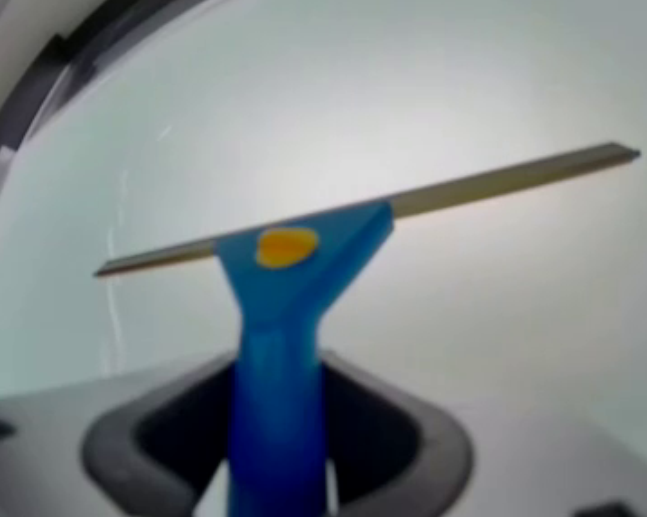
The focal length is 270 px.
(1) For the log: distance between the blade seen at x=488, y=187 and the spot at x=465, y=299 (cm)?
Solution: approx. 5.6 centimetres
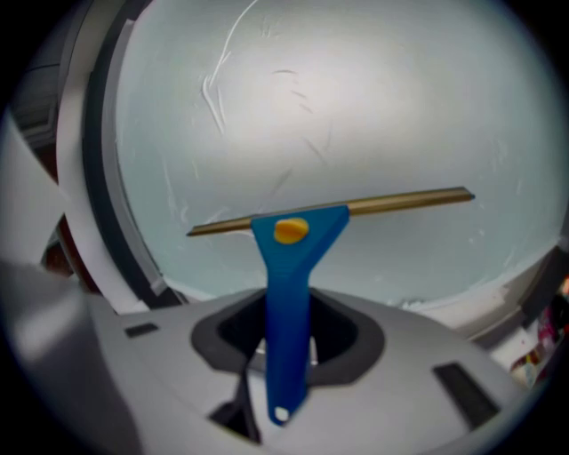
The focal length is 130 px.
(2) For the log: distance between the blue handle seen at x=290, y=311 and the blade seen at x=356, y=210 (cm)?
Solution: approx. 10.5 centimetres
